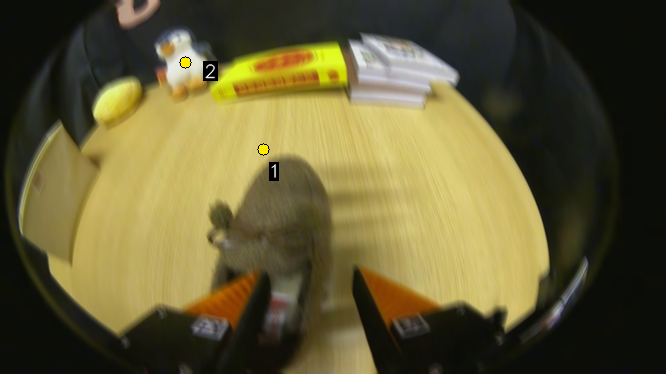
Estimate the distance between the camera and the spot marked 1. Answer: about 278 mm
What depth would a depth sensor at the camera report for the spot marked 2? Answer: about 311 mm
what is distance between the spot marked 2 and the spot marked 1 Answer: about 367 mm
